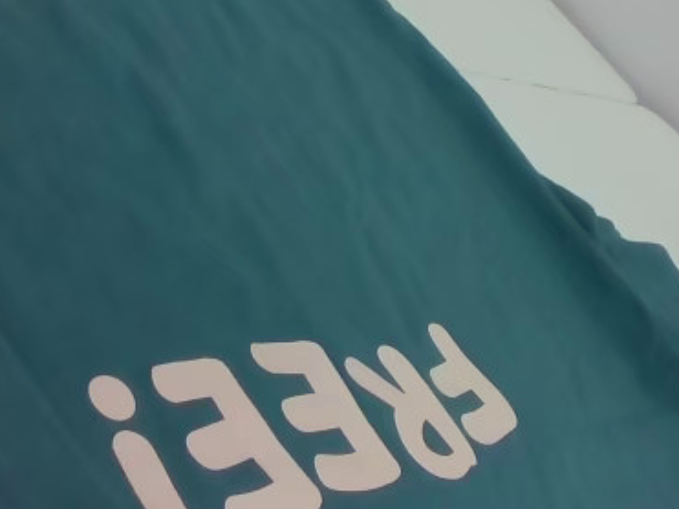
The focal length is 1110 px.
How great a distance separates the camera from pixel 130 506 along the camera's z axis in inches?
10.45

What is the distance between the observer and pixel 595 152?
69.7 centimetres

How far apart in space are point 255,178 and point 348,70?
0.15 meters

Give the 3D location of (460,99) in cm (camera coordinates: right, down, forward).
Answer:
(6.4, -8.2, 58.3)

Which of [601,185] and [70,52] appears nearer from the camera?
[70,52]

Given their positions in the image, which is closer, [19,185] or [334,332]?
[19,185]

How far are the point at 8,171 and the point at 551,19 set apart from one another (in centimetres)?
63.1

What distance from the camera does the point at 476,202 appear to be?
0.52 metres

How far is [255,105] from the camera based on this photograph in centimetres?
45.1

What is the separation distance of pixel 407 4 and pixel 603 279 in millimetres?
235

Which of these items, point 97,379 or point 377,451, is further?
point 377,451

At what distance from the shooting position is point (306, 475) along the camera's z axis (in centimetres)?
31.1

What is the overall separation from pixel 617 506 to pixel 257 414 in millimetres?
155

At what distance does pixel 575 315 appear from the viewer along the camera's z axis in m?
0.49

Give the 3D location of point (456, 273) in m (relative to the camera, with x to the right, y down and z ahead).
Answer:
(0.048, 0.008, 0.453)

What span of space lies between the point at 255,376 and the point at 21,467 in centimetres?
8.8

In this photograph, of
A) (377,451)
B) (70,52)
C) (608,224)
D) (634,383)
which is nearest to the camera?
(377,451)

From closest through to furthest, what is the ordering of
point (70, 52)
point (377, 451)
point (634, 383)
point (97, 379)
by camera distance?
point (97, 379), point (377, 451), point (70, 52), point (634, 383)

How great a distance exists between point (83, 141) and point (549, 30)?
0.56 meters

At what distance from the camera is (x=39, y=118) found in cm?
35.4

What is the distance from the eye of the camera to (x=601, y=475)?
409mm

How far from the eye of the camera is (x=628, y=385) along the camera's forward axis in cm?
47.5

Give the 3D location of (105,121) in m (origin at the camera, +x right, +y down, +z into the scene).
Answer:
(-0.079, -0.045, 0.377)
